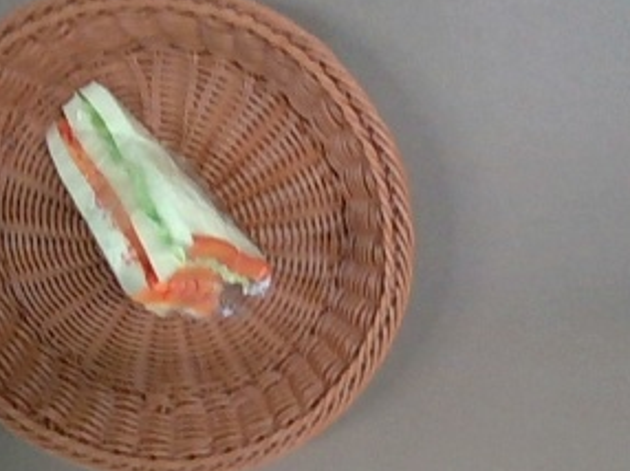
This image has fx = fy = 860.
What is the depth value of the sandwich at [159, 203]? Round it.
That's 46 centimetres.
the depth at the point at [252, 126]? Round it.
Around 51 centimetres.
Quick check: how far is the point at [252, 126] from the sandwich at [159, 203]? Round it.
About 8 centimetres, straight-line.
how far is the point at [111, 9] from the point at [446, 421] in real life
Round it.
Somewhere around 33 centimetres.
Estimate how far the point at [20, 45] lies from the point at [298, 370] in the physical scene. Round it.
It comes to 24 centimetres.
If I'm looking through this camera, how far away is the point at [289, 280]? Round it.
Around 52 centimetres.
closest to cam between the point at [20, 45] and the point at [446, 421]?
It looks like the point at [20, 45] is nearer.
